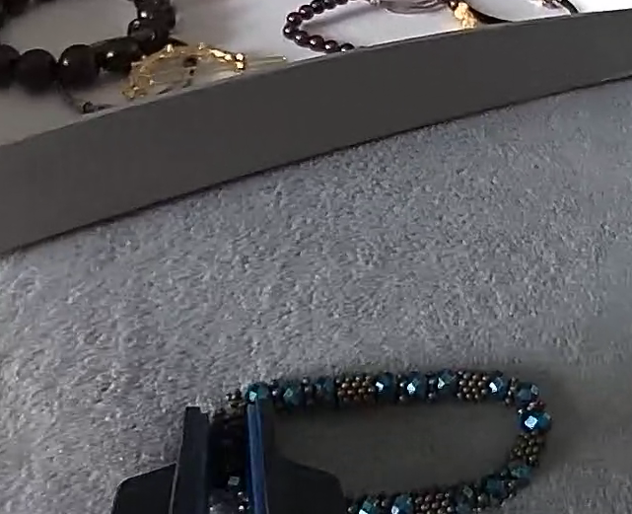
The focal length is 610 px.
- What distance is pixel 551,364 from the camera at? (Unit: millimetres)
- It's roughly 140 millimetres from the lens.
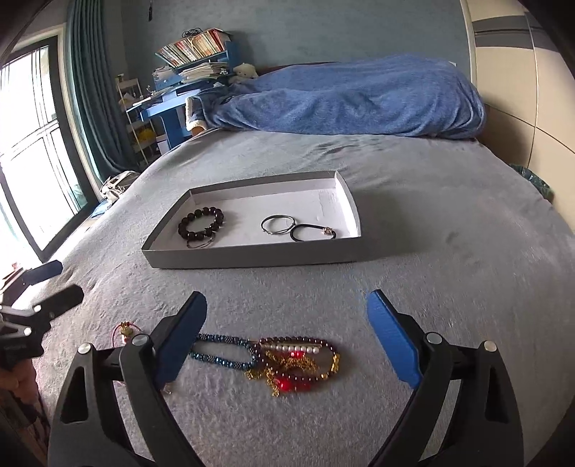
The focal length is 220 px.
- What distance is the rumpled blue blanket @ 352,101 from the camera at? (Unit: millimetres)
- It's roughly 744 millimetres from the lens.
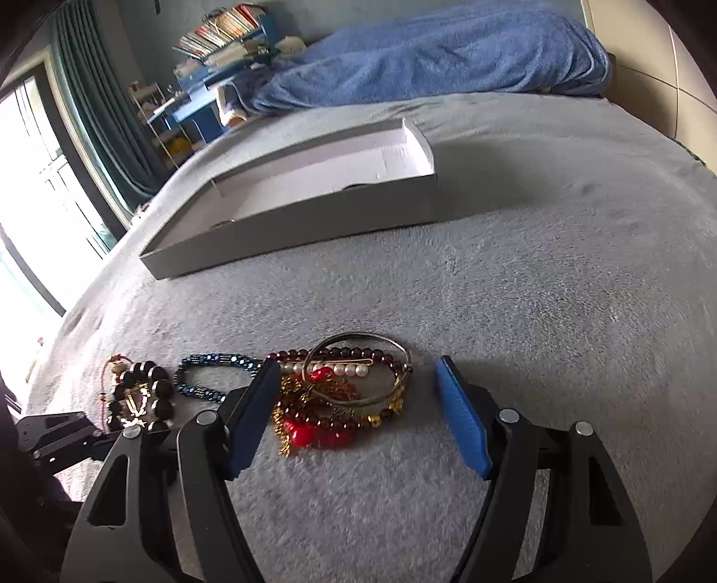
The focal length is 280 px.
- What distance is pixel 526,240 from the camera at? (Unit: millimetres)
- It's roughly 150 millimetres from the lens.
